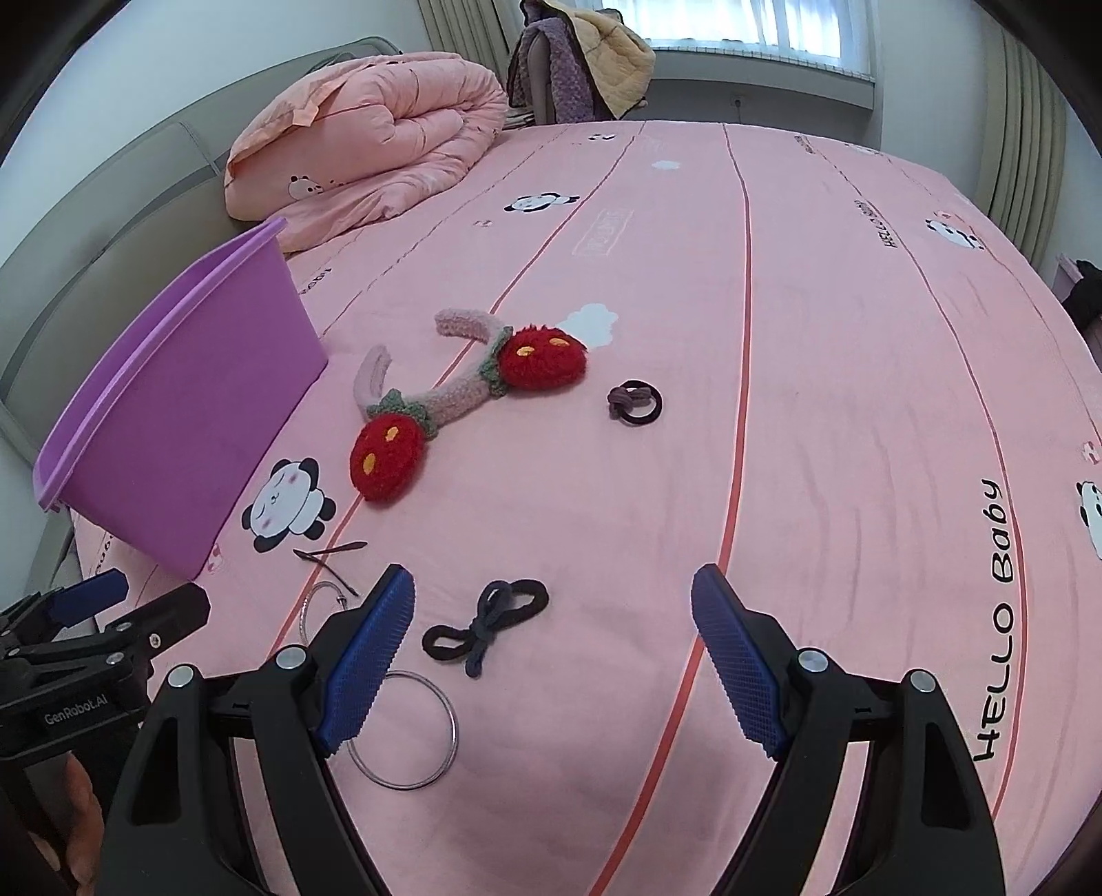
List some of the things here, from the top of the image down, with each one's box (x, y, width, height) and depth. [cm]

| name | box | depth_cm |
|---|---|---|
| red strawberry plush headband | [350, 309, 236, 193] | 26.9 |
| black hair tie | [607, 380, 56, 46] | 29.1 |
| black hair tie | [422, 580, 127, 98] | 21.6 |

